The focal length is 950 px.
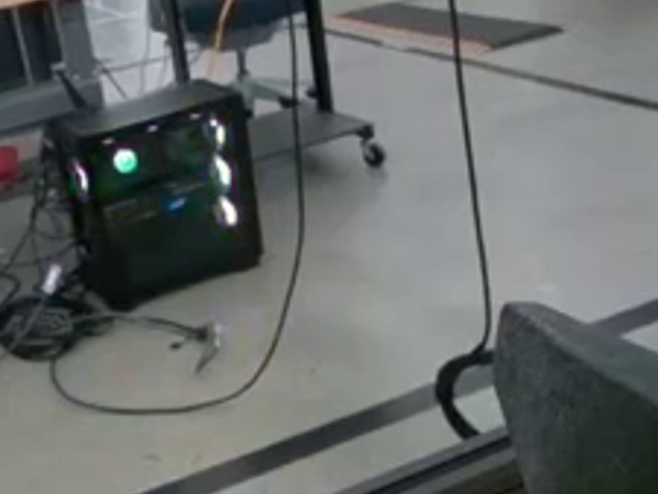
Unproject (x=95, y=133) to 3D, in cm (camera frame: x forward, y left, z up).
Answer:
(199.4, 50.8, 24.6)

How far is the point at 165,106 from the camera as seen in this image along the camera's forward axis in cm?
209.7

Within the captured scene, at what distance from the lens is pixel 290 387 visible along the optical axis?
176.0 cm

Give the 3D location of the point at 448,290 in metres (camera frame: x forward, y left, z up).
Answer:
(2.016, -0.230, -0.085)

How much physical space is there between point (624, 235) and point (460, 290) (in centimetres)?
39.4

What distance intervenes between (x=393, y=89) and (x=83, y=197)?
1.500 metres

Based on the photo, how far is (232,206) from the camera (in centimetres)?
217.1

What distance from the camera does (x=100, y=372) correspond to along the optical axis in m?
1.848

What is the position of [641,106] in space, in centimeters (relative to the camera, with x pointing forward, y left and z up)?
(283.6, -85.4, 40.0)

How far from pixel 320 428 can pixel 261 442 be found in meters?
0.103

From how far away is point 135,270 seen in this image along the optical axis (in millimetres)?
2100

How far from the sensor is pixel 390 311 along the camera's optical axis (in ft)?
6.441

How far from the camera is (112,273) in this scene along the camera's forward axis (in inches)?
82.06

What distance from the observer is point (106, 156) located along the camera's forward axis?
79.22 inches

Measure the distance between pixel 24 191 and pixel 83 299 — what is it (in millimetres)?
537

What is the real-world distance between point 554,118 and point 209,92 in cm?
109.3

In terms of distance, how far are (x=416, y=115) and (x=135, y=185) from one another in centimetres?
119.2

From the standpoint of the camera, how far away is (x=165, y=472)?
5.145 feet
